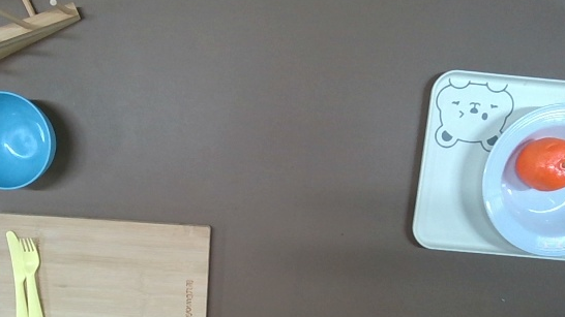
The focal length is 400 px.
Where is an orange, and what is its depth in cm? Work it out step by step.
Position in the image: (546, 163)
Edges: (546, 137), (546, 191)
Size in the image = 191 - 137 = 54 px
Physical size ~ 7.6 cm
Depth = focal length * physical size / size in the image = 400 * 7.6 / 54 = 56.3 cm
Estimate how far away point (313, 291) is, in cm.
62.3
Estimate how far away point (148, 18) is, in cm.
57.7
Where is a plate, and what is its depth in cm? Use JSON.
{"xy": [498, 178], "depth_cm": 59.5}
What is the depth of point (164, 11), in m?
0.576
